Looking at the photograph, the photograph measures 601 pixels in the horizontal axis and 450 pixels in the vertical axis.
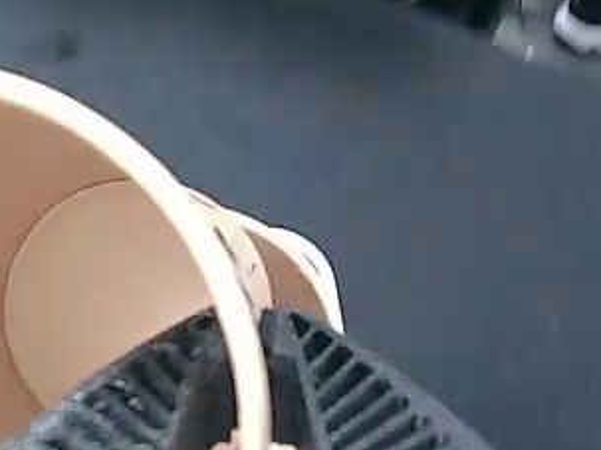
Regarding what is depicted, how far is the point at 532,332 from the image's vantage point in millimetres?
429

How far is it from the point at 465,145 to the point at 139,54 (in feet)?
0.59

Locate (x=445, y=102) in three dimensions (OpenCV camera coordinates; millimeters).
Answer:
(78, -67, 484)

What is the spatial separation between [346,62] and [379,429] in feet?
1.31

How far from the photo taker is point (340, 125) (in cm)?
47.1

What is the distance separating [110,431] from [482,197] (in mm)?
375

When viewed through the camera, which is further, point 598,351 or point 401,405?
point 598,351

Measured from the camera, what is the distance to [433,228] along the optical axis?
448mm

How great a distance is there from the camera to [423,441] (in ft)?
0.34

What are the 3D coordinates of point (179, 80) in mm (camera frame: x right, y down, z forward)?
(-64, -76, 470)

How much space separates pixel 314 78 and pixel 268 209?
85 millimetres

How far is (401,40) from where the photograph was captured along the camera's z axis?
50.1 cm

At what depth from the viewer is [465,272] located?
43.9 cm

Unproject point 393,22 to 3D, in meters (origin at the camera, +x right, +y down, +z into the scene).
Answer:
(0.053, -0.115, 0.507)

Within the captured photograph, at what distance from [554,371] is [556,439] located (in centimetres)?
3.1

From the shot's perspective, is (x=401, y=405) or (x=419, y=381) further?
(x=419, y=381)

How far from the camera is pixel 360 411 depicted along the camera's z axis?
4.42 inches

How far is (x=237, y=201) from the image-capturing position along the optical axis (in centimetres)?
44.2

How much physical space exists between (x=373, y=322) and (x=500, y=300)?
0.06 meters

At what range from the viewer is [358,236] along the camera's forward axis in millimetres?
442
